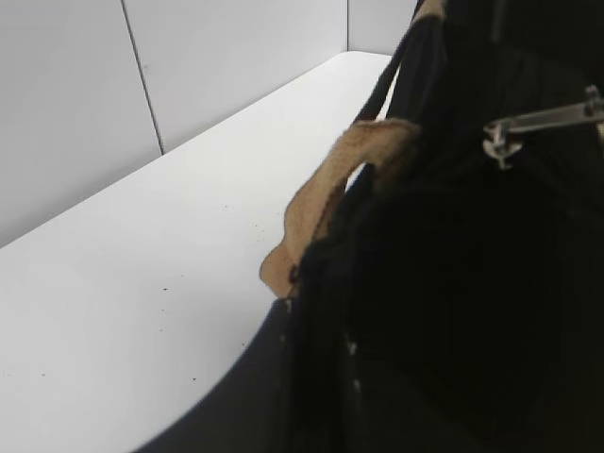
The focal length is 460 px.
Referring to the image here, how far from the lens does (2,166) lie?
15.16 inches

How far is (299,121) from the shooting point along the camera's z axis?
1.957ft
